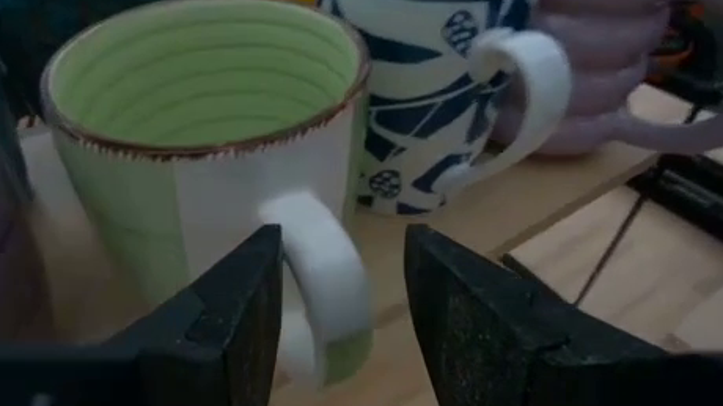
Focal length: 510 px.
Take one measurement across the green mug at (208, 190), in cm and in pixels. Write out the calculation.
Real size ≈ 7.6 cm
Endpoints: (78, 193), (354, 188)
Size in pixels = √((354 - 78)² + (193 - 188)²) = 276 px
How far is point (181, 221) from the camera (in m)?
0.13
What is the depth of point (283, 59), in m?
0.17
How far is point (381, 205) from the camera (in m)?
0.23
